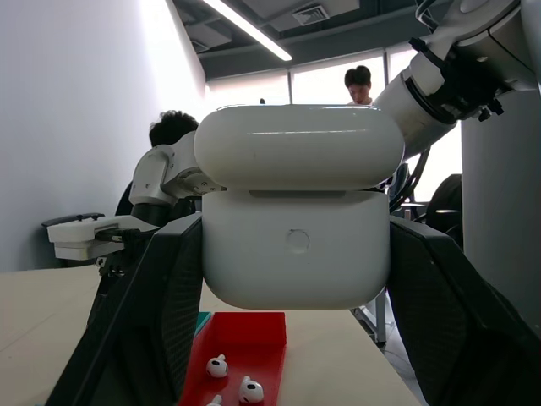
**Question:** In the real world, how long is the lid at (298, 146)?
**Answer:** 5.1 cm.

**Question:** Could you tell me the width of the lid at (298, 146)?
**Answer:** 2.1 cm.

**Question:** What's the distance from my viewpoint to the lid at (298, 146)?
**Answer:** 7.7 cm.

